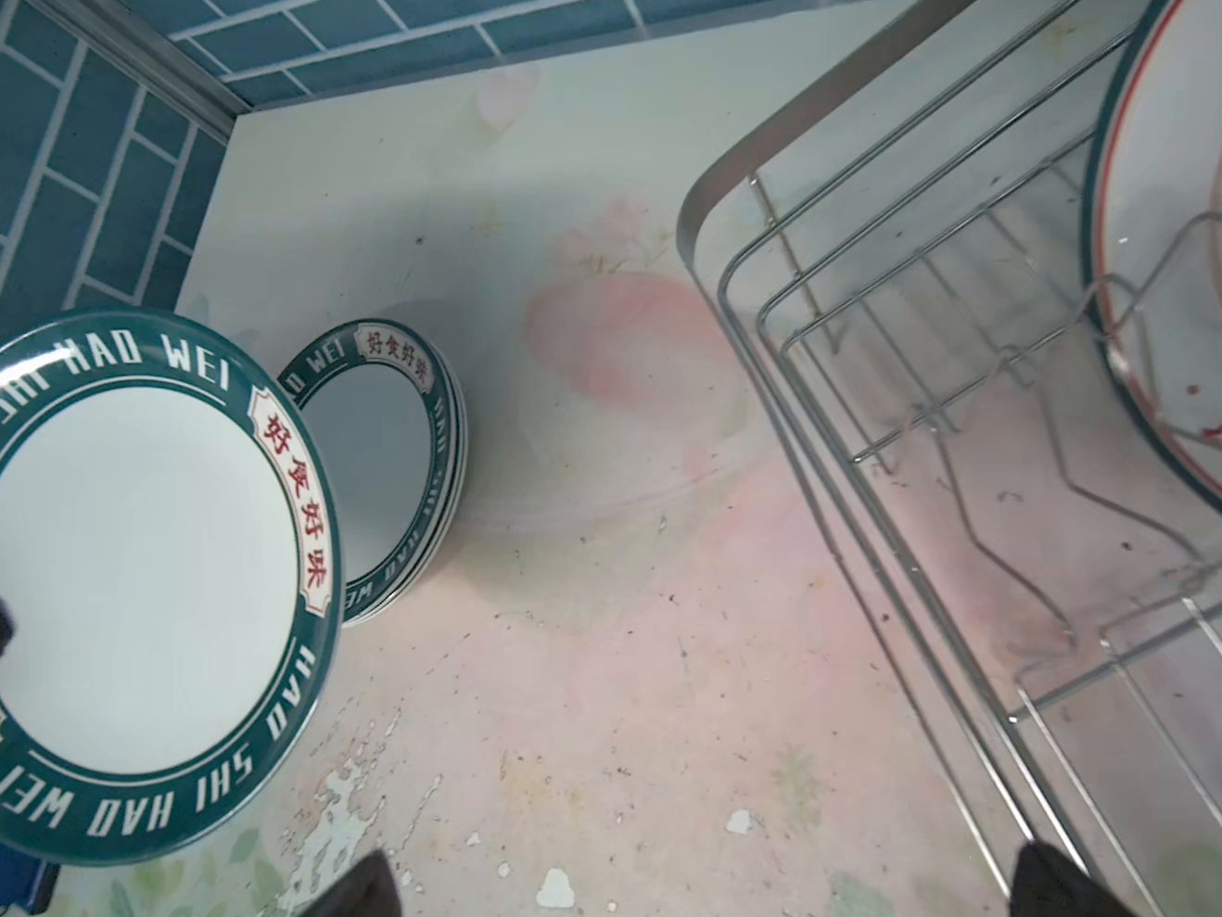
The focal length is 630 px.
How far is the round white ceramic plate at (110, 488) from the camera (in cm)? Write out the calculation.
Physical size ≈ 17.2 cm
Edge pixels: (33, 331), (192, 840)
Size in the image = √((192 − 33)² + (840 − 331)²) = 533 px
Depth = focal length × physical size / size in the image = 630 × 17.2 / 533 = 20.3 cm
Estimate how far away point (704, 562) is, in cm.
31.1
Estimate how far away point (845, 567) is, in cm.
28.4
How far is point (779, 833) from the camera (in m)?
0.274
